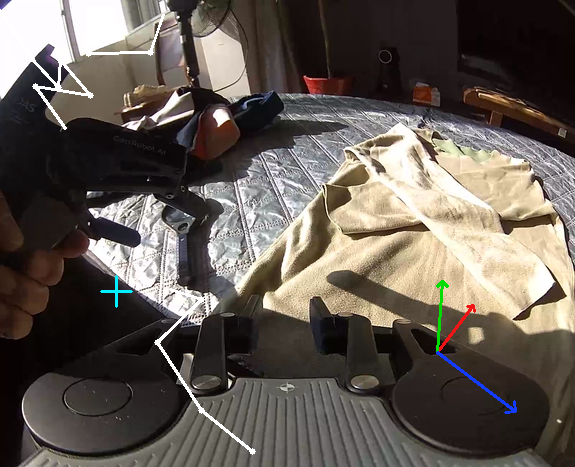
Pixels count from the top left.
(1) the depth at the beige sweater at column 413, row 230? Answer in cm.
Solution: 25.6
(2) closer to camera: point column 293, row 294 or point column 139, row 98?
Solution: point column 293, row 294
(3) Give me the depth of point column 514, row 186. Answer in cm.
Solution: 28.8
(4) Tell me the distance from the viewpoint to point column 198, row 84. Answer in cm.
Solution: 107.8
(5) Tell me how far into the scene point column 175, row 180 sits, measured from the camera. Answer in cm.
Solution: 15.8
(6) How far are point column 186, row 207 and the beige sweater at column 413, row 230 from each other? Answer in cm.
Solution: 21.5
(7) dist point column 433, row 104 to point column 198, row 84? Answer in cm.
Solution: 108.6
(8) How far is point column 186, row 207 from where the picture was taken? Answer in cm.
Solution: 19.2
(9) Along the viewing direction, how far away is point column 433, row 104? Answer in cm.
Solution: 93.7
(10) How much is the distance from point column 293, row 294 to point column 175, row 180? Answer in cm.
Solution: 13.2
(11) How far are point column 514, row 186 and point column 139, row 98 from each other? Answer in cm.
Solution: 155.8
